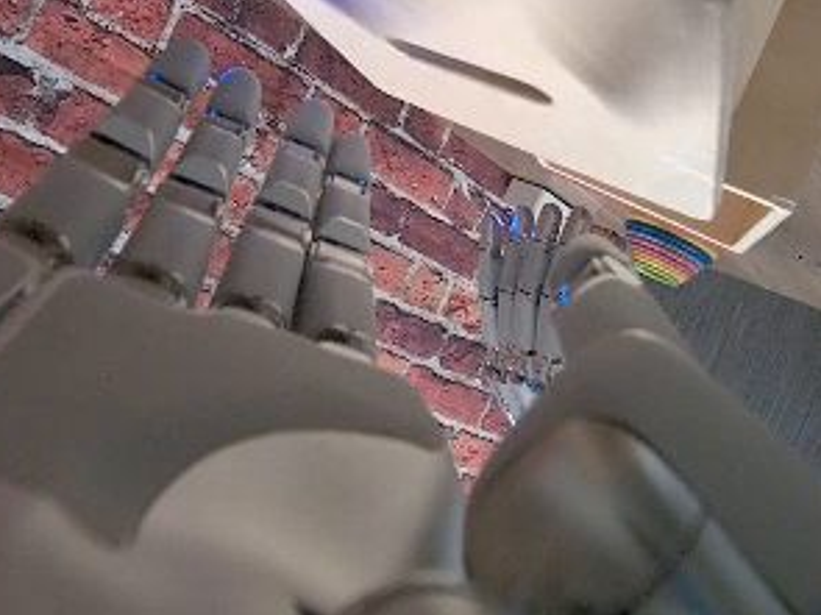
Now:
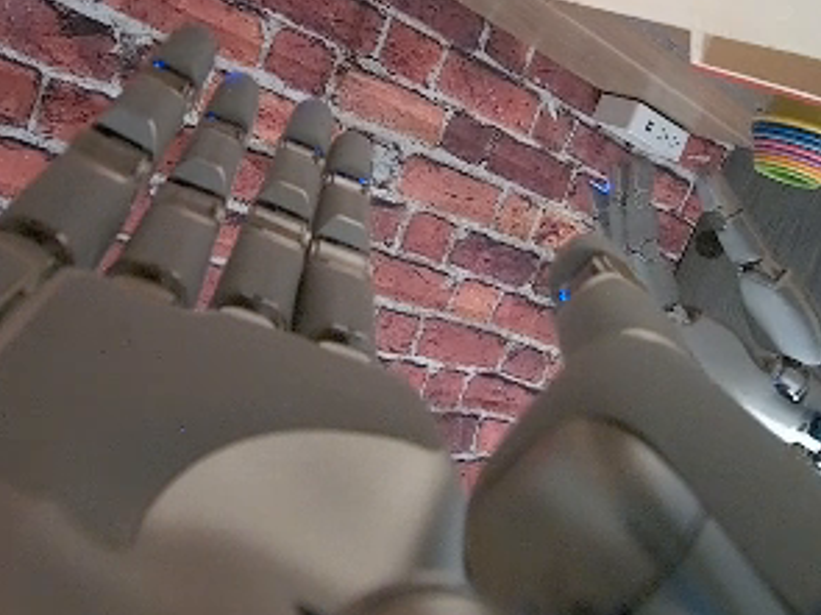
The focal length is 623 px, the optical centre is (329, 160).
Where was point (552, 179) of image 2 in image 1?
[462, 255]
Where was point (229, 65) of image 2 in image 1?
hidden
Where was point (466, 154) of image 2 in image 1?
[380, 225]
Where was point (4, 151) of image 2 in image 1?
out of view
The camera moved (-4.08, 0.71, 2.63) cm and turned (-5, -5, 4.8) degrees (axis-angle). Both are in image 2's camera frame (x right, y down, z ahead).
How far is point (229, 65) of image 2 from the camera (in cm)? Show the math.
Match in image 1: hidden, so can't triangulate
Estimated depth ≈ 75.3 cm
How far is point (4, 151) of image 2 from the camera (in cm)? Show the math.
Match in image 1: out of view, so can't triangulate
Estimated depth ≈ 68.0 cm
